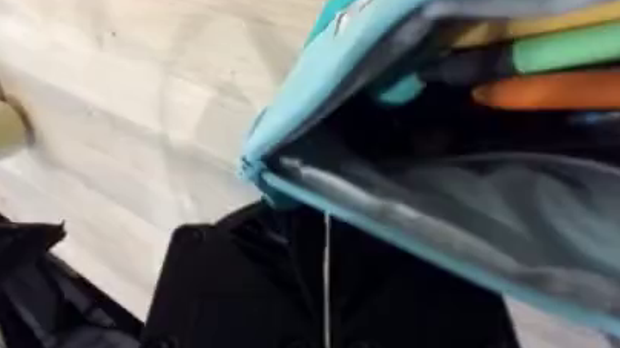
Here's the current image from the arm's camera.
Prompt: How far is the spot at pixel column 260, row 77 from me, looking through this camera?
Response: About 0.296 meters

Prompt: Depth reading at the spot at pixel column 79, row 111?
Response: About 0.451 meters

Prompt: I'm trying to figure out if the spot at pixel column 0, row 333 or the spot at pixel column 408, row 101 is closer to the camera. Which?
Response: The spot at pixel column 408, row 101

Prompt: Please report the distance between the lens and the spot at pixel column 22, row 138.
Response: About 0.526 meters

